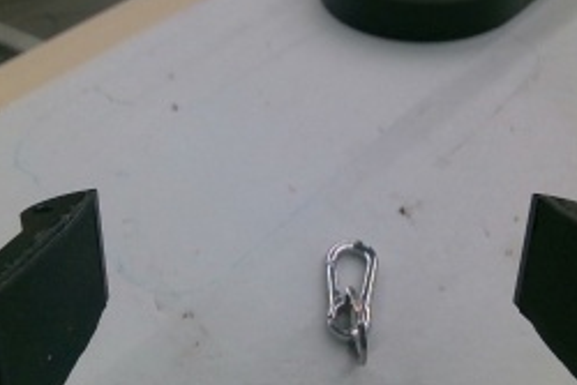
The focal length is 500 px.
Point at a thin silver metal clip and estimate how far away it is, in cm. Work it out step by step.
Pixel: (351, 303)
Edges: (328, 302), (370, 302)
Size in the image = 370 − 328 = 42 px
True size ≈ 1.8 cm
Depth = focal length × true size / size in the image = 500 × 1.8 / 42 = 21.4 cm
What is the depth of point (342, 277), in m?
0.226
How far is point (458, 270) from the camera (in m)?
0.222
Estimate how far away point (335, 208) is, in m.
0.250
